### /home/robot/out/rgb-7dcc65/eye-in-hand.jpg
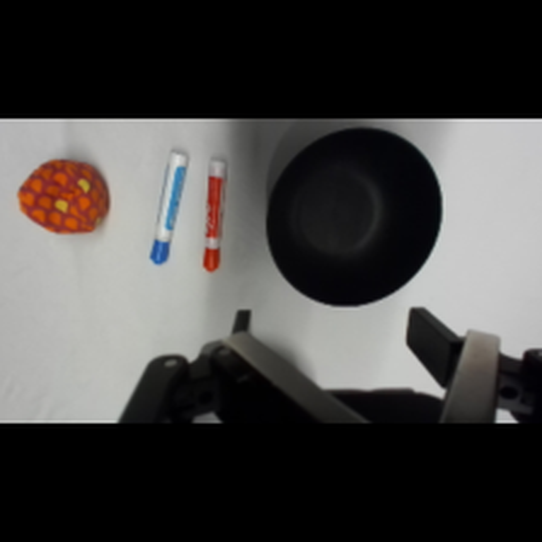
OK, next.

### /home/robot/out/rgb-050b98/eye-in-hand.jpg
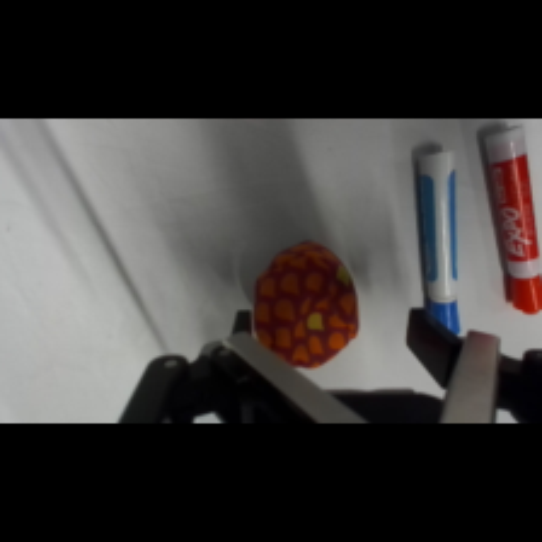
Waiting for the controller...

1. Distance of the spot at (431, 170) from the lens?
16.9cm
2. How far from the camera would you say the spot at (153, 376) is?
9.3cm
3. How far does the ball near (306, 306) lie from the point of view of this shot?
15.5cm
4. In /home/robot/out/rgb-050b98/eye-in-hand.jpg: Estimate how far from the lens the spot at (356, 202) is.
18.5cm
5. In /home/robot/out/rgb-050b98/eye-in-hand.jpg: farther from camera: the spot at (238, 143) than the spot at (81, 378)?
no
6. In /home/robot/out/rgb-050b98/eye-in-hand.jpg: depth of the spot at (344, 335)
16.9cm
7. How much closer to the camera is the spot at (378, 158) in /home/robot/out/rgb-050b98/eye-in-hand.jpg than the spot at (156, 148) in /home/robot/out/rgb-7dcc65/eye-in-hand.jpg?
12.5cm
